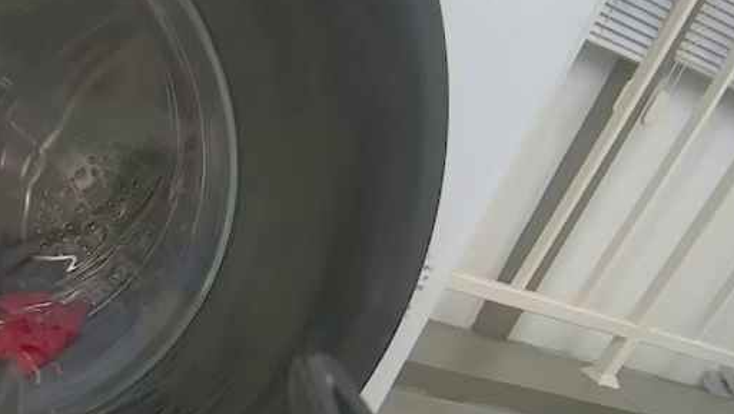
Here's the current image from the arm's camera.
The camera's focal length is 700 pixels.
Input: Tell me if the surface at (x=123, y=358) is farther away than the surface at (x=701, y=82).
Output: No
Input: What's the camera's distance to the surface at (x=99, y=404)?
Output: Around 0.363 metres
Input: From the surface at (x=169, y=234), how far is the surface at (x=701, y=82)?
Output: Around 1.334 metres
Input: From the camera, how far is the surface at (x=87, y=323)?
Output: Around 0.380 metres
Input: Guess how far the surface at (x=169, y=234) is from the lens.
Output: Around 0.366 metres
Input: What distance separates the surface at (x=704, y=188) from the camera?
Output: Around 1.588 metres
